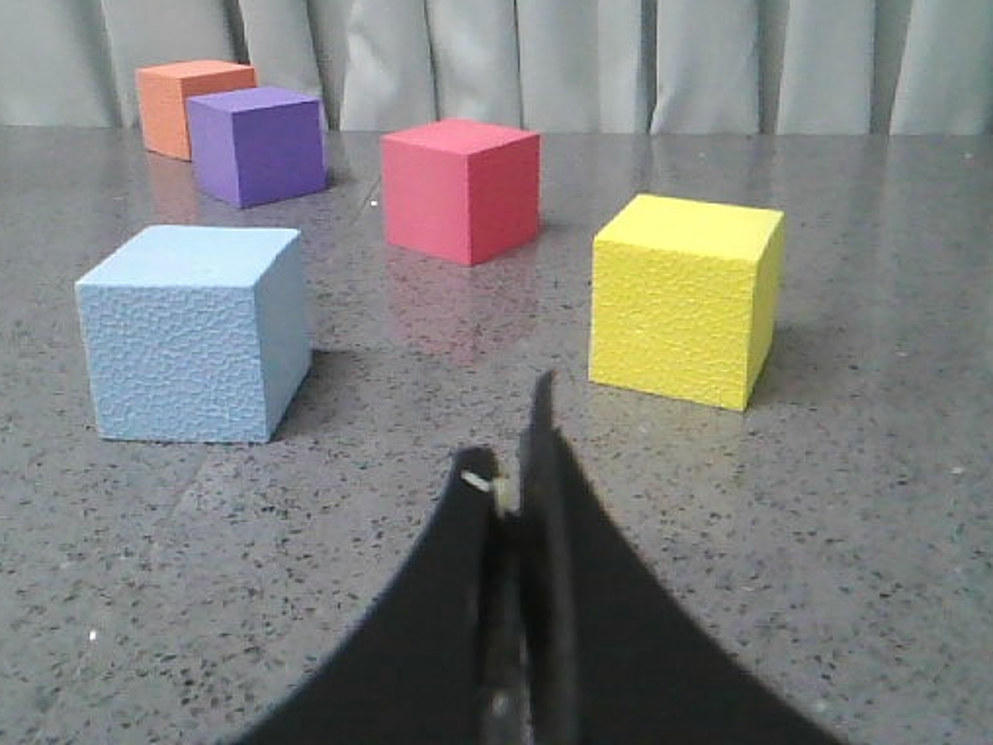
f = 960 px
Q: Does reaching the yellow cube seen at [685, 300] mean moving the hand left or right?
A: Right, that's it.
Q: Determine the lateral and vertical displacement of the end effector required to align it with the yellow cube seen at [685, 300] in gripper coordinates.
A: Go 6.3 centimeters right and 6.7 centimeters down.
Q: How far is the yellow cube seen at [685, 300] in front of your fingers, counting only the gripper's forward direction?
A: 22.1 centimeters forward.
